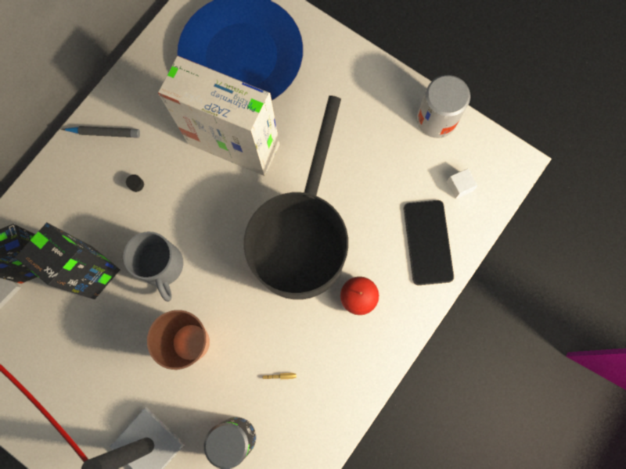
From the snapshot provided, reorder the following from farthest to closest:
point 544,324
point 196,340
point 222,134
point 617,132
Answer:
point 617,132 → point 544,324 → point 196,340 → point 222,134

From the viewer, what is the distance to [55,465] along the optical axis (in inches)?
40.70

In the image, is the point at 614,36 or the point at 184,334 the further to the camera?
the point at 614,36

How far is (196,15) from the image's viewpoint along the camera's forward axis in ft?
3.870

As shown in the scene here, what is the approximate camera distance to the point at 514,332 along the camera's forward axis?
179.8cm

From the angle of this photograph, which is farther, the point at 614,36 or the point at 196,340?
the point at 614,36

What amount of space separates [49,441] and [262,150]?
1.967ft

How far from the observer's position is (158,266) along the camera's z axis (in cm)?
109.8

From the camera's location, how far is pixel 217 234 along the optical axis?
1112 millimetres

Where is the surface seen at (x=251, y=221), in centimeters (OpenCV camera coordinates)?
(-10.0, -2.1, 102.4)

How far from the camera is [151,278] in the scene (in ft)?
3.309

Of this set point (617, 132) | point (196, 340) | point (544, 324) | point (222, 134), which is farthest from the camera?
point (617, 132)

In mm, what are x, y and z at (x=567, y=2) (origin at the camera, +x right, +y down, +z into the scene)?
(819, -746, 2015)

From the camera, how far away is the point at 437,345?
1.793 m

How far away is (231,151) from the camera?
1069mm

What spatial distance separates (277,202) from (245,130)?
0.530 feet

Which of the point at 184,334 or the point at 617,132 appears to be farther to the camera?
the point at 617,132

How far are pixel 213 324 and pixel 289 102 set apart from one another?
0.430m

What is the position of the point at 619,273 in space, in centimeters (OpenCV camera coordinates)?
(89.5, 11.3, 182.9)

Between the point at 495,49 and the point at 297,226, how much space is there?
120.8cm

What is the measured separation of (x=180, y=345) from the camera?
1068 millimetres

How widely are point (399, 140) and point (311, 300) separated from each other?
334 millimetres

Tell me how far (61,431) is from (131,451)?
0.128m
